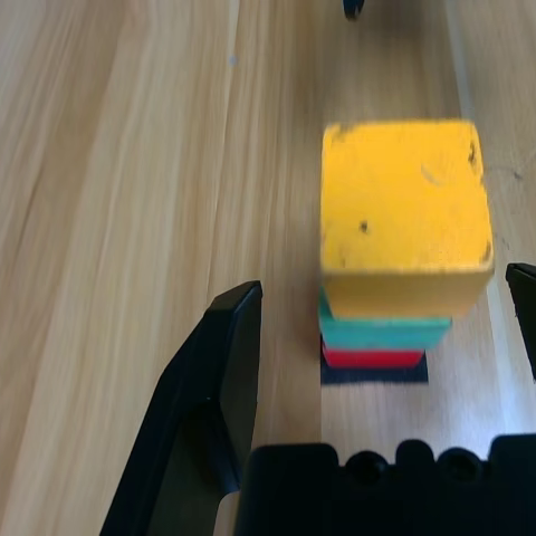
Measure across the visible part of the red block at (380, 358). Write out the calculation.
Real span ≈ 4.1 cm
Opposite edges: (324, 355), (420, 361)
Apparent span = sqrt((420 - 324)^2 + (361 - 355)^2) = 96 px
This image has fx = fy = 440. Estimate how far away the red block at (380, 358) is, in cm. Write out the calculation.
Depth = focal length * real span / apparent span = 440 * 4.1 / 96 = 18.8 cm
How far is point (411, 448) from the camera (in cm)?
6.3
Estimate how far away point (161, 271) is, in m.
0.23
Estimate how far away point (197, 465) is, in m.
0.08
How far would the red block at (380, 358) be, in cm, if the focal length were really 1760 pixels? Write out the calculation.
Depth = focal length * real span / apparent span = 1760 * 4.1 / 96 = 75.2 cm
